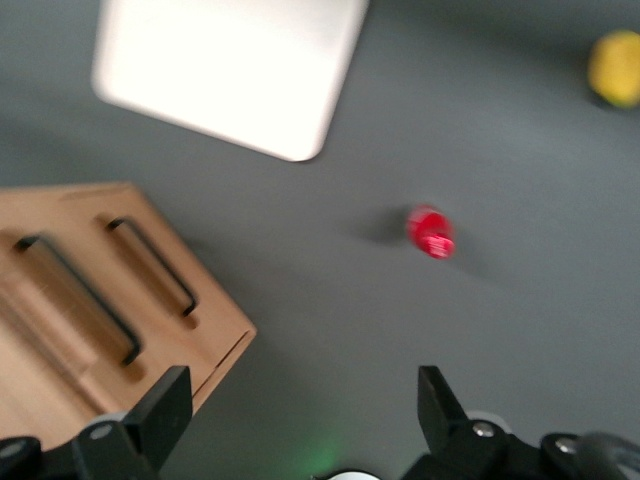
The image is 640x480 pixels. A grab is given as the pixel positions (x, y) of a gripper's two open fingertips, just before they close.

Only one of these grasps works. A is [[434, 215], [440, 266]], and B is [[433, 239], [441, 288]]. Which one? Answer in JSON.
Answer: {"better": "A", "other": "finger_hits_object"}

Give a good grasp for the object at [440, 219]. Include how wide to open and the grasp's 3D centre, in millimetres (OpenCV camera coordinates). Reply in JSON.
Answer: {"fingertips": [[414, 246], [454, 227]], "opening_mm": 54, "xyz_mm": [138, -4, 486]}

